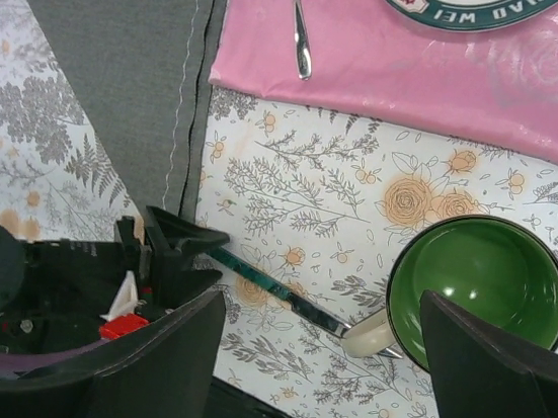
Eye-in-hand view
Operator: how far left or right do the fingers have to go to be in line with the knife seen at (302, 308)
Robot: 0.8 inches to the left
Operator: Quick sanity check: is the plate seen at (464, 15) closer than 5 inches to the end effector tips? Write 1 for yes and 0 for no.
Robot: 0
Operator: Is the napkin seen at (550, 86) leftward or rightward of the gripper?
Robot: right
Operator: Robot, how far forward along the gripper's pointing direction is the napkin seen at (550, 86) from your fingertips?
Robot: 8.2 inches
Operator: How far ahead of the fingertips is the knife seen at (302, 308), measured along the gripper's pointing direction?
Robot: 4.6 inches
